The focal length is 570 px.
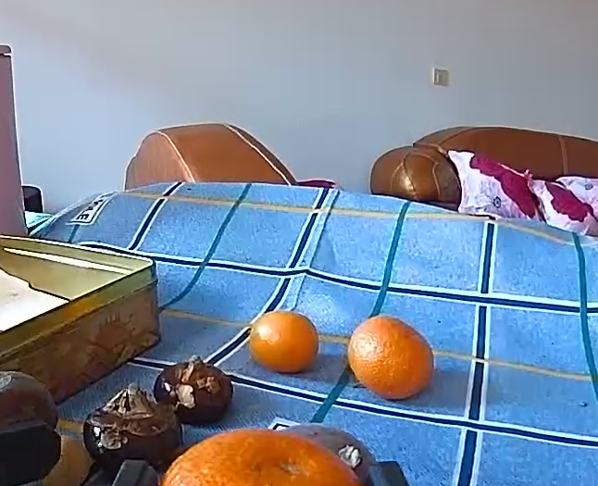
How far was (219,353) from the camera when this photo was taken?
0.342 meters

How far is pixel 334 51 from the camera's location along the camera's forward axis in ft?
8.908

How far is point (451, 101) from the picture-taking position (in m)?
2.968

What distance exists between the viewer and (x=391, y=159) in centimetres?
278.8

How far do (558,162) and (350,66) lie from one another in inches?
49.33

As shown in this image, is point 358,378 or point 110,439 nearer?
point 110,439

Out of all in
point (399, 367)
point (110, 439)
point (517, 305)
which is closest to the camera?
point (110, 439)

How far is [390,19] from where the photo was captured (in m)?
2.762

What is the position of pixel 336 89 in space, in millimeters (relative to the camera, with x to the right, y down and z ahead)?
(191, -768, 2762)

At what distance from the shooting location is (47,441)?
14.1 centimetres

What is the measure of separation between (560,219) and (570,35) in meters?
1.496

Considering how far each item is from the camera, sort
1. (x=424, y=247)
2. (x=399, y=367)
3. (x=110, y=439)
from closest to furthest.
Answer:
(x=110, y=439)
(x=399, y=367)
(x=424, y=247)

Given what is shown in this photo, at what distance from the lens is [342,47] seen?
2721 millimetres

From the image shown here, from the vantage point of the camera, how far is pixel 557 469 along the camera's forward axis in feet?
0.753

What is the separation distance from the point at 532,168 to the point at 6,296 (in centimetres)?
288.0

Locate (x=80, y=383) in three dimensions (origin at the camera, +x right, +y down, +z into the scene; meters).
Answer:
(-0.121, 0.076, 0.291)

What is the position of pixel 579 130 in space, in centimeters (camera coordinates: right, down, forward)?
(178.7, -77.0, 327.9)

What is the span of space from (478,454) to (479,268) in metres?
0.203

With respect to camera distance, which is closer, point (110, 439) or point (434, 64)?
point (110, 439)

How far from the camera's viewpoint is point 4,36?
2188 mm

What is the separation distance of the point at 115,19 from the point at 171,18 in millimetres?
256

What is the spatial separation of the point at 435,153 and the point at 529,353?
245.7cm

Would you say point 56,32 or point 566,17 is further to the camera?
point 566,17
